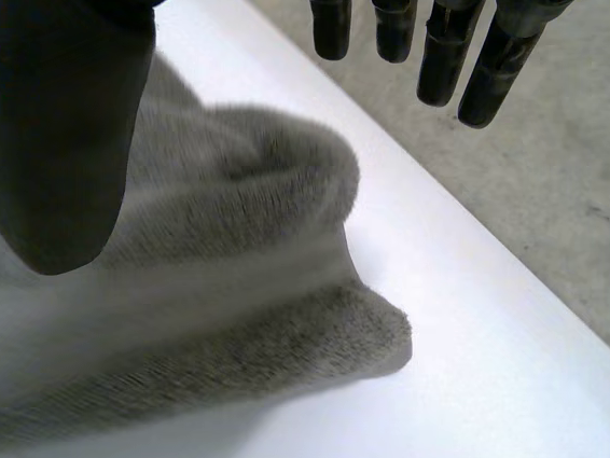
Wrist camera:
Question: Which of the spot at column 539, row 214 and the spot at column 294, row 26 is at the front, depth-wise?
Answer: spot at column 539, row 214

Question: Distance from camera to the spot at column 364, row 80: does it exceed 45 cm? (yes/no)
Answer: yes

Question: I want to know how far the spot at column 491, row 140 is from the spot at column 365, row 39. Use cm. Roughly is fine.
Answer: 22

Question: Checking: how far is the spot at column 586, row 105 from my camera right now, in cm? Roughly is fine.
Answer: 48

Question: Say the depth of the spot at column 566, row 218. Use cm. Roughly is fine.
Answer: 52

